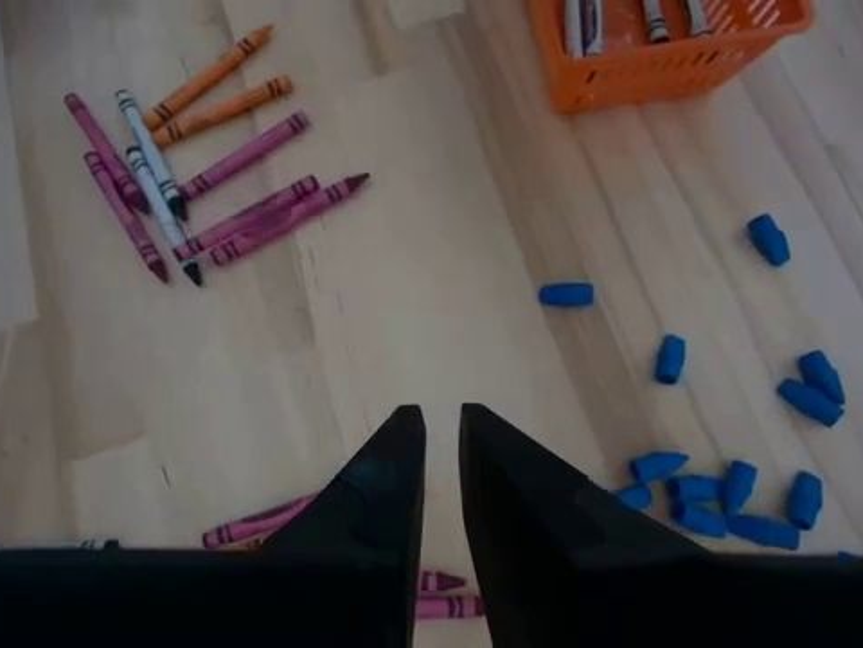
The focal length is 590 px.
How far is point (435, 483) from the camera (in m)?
0.270
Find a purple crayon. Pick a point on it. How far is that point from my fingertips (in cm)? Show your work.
Where the fingertips would meet: at (438, 426), depth ≈ 10.9 cm
Purple crayon: at (243, 243), depth ≈ 30.8 cm
Ahead = object depth - fingertip depth = 30.8 - 10.9 = 19.9 cm
Right of the fingertips ≈ -8.3 cm
Down from the fingertips ≈ -6.2 cm
Straight-line distance = √(ahead² + right² + down²) = √(19.9² + (-8.3)² + (-6.2)²) = 22.4 cm
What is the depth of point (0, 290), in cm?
31.4
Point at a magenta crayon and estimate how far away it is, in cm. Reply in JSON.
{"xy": [119, 173], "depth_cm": 32.0}
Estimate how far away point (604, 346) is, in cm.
27.9
